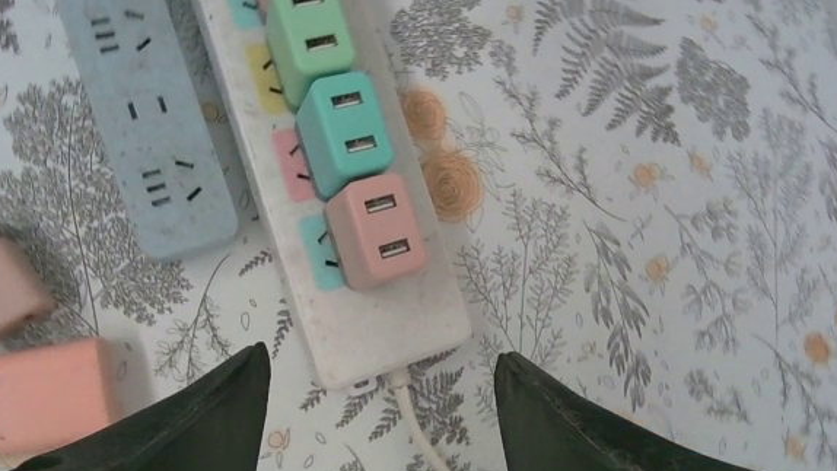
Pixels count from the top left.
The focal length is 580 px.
In a photo editor, should I drag the teal plug seen at (341, 120) left or right to bring it horizontally closer to the pink plug seen at (50, 394)?
Left
Seen from in front of a backlit sign showing this photo, does the pink plug seen at (50, 394) appear to the left or right of the teal plug seen at (341, 120)?
Left
